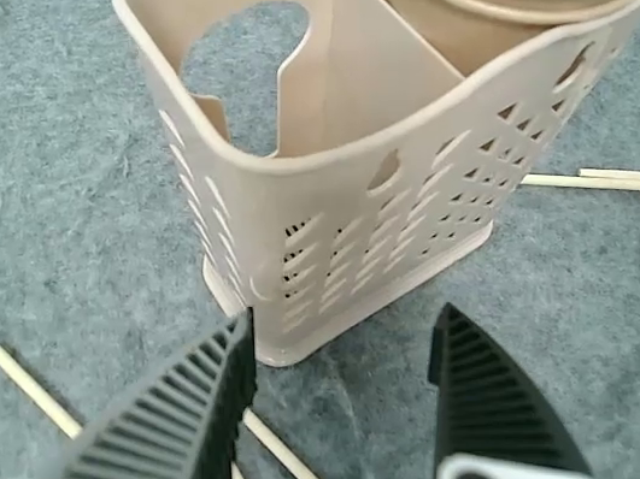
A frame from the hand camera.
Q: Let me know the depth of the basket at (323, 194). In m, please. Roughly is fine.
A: It's roughly 0.12 meters from the lens.
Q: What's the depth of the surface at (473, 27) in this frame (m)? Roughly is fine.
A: The surface at (473, 27) sits about 0.14 meters away.
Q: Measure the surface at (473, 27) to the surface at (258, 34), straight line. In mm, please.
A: 210 millimeters
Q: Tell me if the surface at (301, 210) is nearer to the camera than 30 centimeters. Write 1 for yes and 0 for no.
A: 1
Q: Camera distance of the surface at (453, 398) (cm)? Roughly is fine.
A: I'd say 10 centimeters.
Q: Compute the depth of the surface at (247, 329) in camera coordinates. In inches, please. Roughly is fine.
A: It's 5 inches away.
